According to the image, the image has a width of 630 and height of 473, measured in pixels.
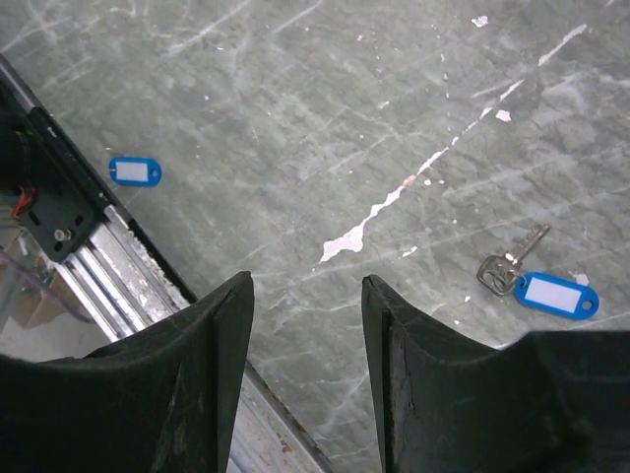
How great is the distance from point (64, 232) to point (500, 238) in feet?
1.141

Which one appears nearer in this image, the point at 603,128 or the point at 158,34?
the point at 603,128

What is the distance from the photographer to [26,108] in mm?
340

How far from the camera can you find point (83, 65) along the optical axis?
1.051 ft

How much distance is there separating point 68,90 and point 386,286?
34.1 cm

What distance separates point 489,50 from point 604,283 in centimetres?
15.8

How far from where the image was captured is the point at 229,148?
292 mm

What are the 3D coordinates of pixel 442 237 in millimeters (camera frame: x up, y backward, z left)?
(-3, -256, -80)

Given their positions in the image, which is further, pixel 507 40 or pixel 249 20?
pixel 249 20

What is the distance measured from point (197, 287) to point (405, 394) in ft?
0.860

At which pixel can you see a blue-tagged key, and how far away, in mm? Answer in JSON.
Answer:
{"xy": [556, 294], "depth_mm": 238}

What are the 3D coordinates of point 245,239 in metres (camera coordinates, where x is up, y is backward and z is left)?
(-0.005, -0.297, 0.059)

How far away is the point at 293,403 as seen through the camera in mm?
302

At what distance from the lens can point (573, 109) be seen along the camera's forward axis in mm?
227

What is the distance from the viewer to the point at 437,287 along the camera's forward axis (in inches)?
10.28

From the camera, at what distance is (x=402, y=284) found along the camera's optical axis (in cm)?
26.8

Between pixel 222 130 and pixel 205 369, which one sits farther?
pixel 222 130

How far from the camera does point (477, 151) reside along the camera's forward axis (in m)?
0.244
